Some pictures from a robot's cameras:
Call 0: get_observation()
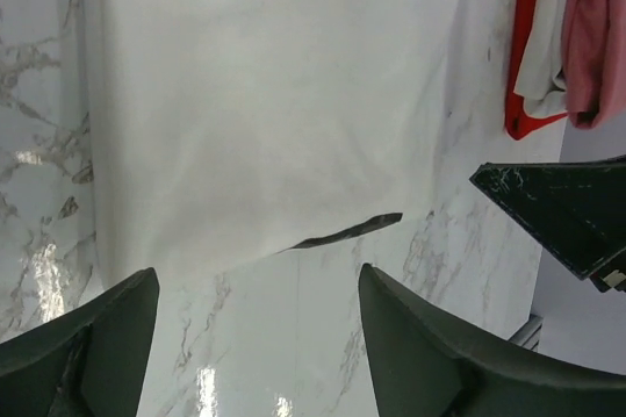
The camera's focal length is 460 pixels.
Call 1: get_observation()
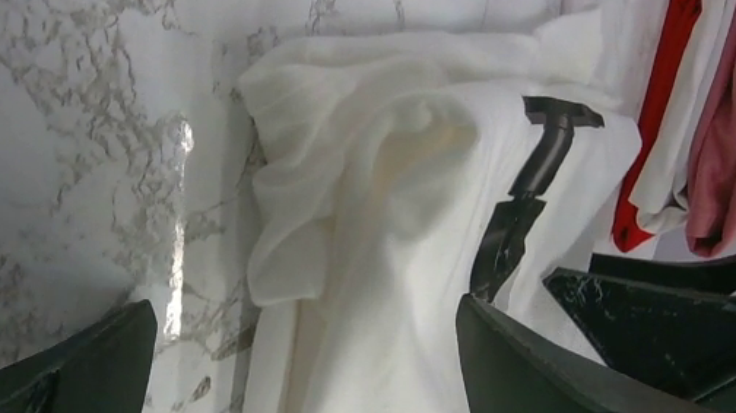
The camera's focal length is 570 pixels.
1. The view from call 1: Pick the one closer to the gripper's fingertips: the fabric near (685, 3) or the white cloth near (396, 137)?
the white cloth
